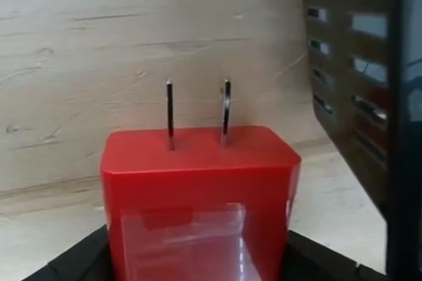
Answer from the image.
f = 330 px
Operator: Quick one: depth of the red plug adapter seen at x=197, y=230? I need it in metres. No need to be exact. Just the number.
Robot: 0.08
